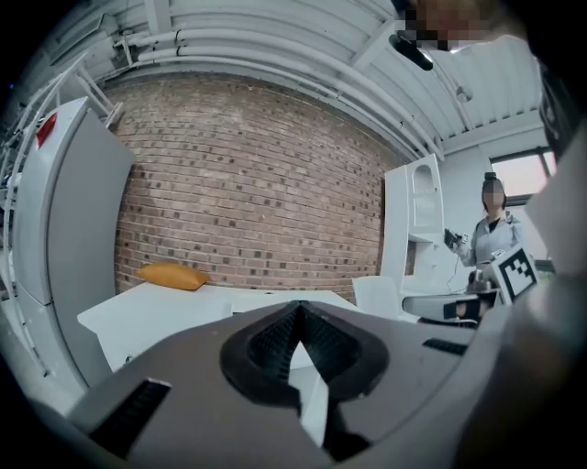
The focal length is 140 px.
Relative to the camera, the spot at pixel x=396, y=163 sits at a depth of 144 centimeters.
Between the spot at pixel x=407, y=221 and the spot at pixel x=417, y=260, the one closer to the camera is the spot at pixel x=407, y=221.
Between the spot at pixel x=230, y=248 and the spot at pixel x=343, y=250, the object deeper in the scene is the spot at pixel x=343, y=250.
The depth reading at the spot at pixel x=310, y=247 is 99 centimeters.
